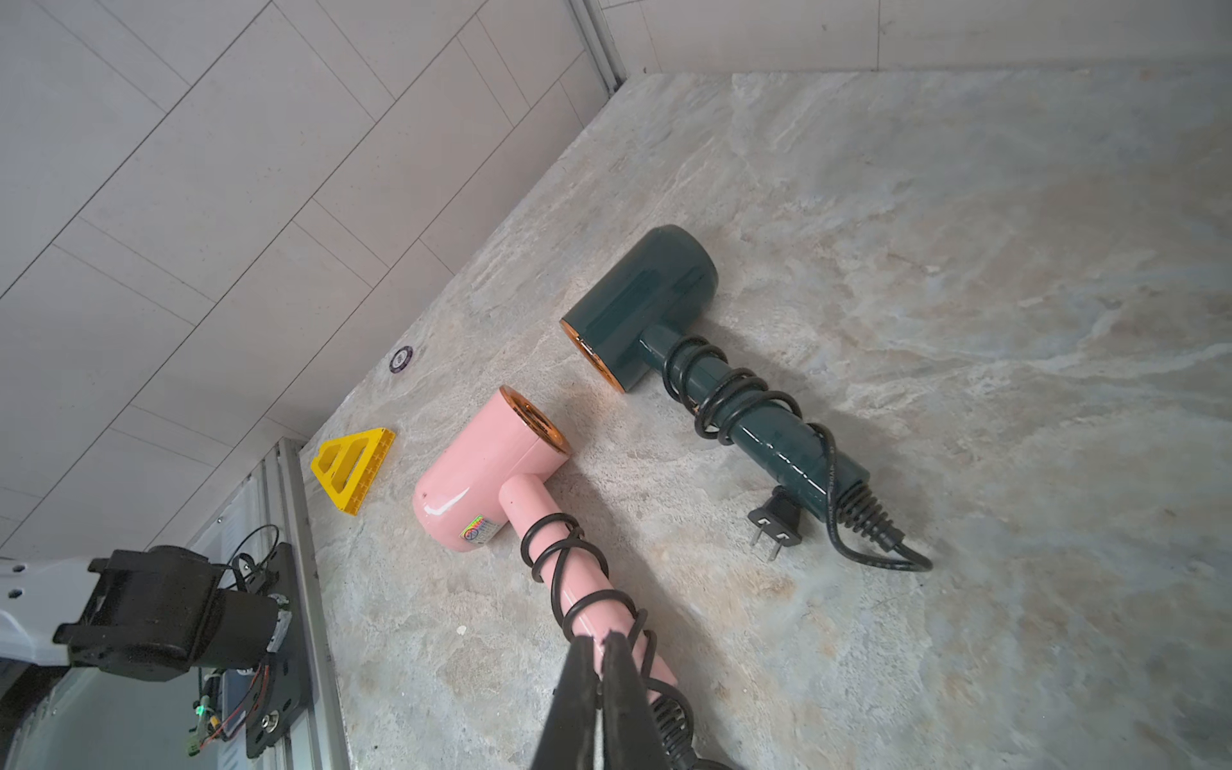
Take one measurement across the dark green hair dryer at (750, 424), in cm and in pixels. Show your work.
Actual span ≈ 24.8 cm
Endpoints: (614, 267), (873, 566)
Span in pixels = √((873 − 614)² + (566 − 267)²) = 396 px
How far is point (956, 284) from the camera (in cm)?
27.6
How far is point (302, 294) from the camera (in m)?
0.609
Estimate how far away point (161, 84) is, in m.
0.459
